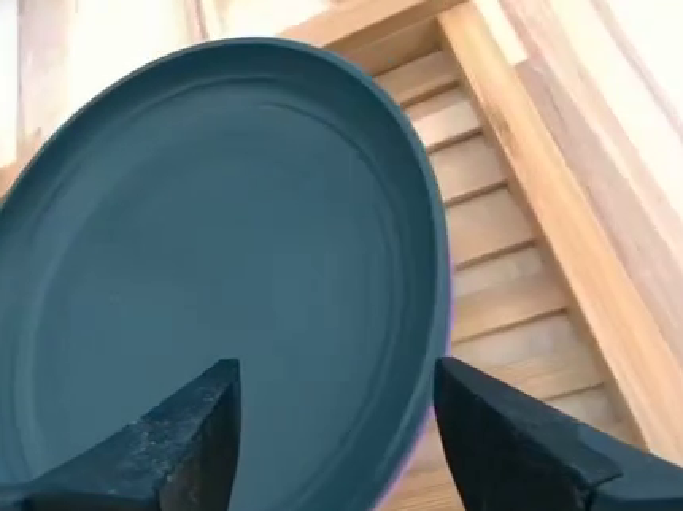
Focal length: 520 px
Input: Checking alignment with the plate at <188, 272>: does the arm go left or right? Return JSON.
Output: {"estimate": "left"}
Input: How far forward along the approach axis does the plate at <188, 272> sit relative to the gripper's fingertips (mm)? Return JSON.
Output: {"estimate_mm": 86}
